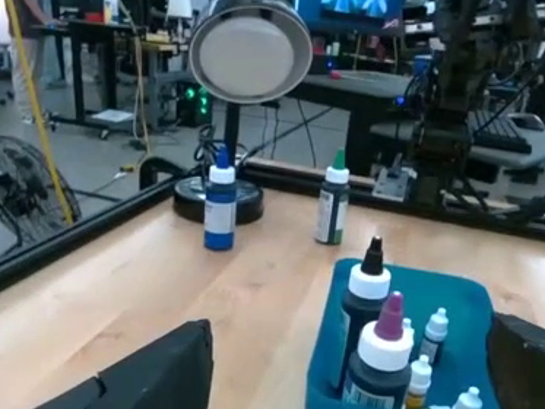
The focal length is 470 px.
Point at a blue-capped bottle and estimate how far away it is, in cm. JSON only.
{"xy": [221, 181], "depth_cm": 53.0}
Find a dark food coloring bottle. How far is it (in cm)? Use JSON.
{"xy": [377, 370], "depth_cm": 27.4}
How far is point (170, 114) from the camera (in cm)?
390.8
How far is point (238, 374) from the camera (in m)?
0.38
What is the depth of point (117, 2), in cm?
338.5
